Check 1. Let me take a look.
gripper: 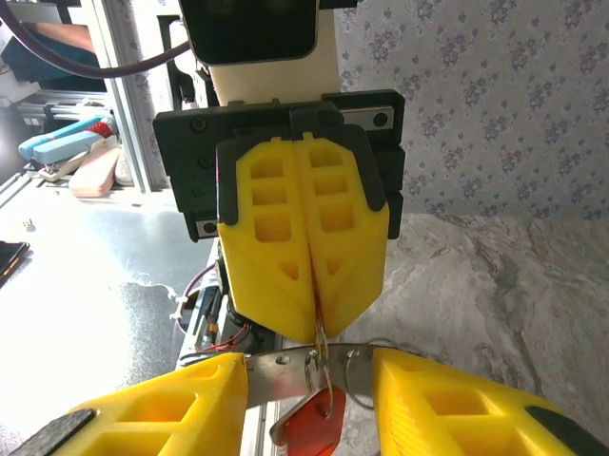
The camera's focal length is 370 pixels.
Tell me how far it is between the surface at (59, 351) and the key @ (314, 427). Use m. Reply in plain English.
Around 0.490 m.
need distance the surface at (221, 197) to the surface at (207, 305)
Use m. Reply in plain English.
Straight line: 0.459 m.
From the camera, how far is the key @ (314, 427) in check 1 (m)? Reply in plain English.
The depth is 0.109 m.
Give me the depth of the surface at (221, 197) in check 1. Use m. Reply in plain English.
0.112 m.
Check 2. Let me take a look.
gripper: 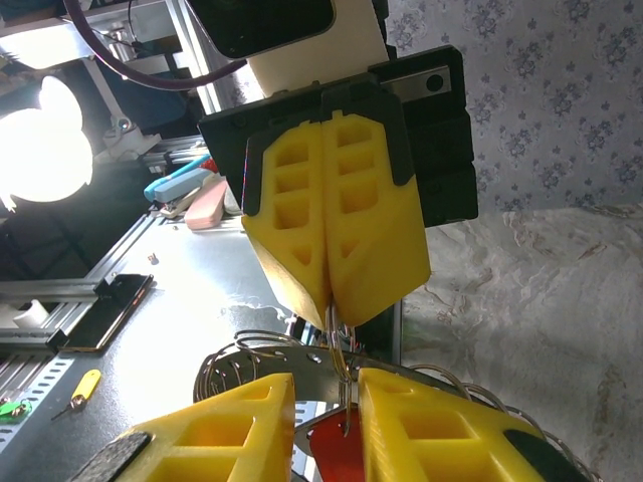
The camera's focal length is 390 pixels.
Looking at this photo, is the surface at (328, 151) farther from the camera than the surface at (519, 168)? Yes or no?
No
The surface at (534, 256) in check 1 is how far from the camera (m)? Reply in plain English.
About 0.650 m from the camera.
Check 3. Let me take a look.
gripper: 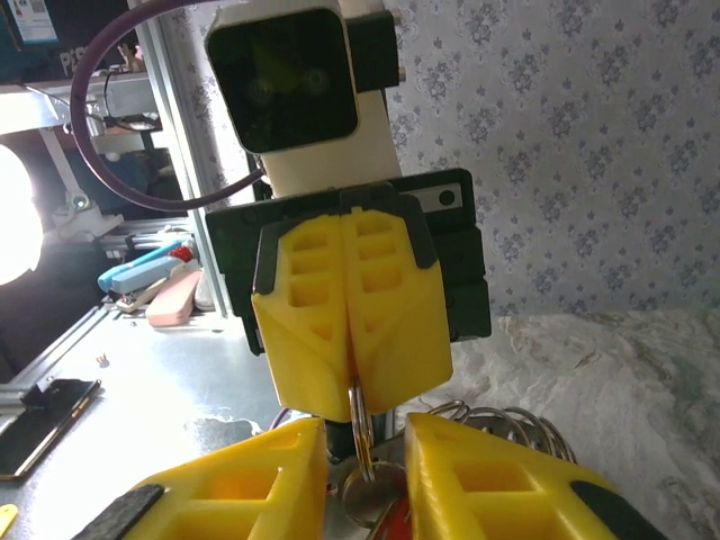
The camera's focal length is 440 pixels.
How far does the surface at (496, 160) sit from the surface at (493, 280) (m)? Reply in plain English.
Approximately 0.203 m.
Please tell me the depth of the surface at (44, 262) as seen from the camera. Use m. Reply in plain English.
It's 1.146 m away.
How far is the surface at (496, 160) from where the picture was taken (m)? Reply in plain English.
0.652 m.
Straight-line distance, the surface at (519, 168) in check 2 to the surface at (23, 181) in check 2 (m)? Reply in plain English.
It comes to 0.782 m.
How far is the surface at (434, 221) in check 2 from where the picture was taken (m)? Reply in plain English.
Maybe 0.165 m.
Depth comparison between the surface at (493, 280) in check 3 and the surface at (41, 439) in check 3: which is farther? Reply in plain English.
The surface at (493, 280) in check 3 is further.
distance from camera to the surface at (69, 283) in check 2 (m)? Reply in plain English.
Close to 0.696 m.
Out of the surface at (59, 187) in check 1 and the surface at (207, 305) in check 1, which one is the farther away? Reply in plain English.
That's the surface at (59, 187) in check 1.
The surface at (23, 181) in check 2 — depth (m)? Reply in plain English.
The depth is 0.569 m.
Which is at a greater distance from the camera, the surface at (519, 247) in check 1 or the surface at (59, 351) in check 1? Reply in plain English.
The surface at (519, 247) in check 1.
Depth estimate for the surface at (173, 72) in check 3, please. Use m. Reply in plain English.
It's about 0.611 m away.
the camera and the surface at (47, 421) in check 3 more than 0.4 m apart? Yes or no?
Yes
